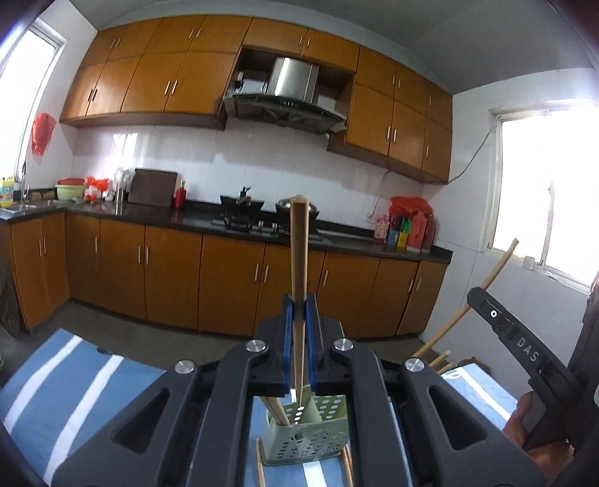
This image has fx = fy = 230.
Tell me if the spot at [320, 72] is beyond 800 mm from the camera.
Yes

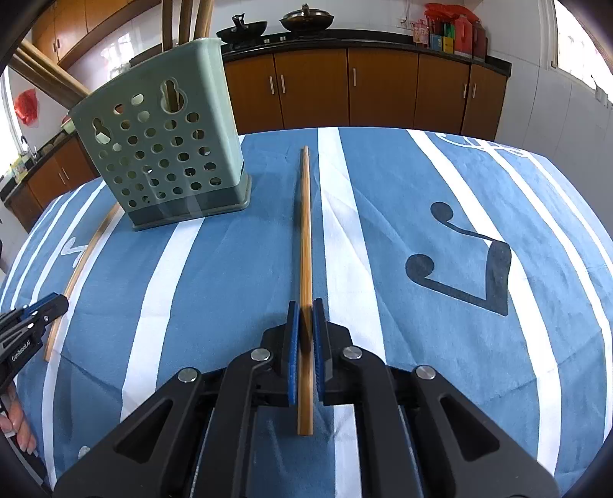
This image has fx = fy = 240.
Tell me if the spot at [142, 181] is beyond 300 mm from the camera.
No

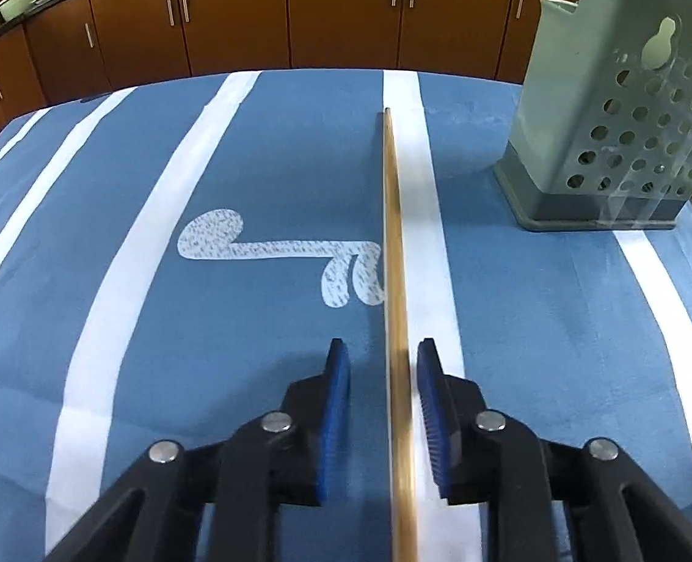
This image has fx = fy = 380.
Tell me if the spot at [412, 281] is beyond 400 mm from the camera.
No

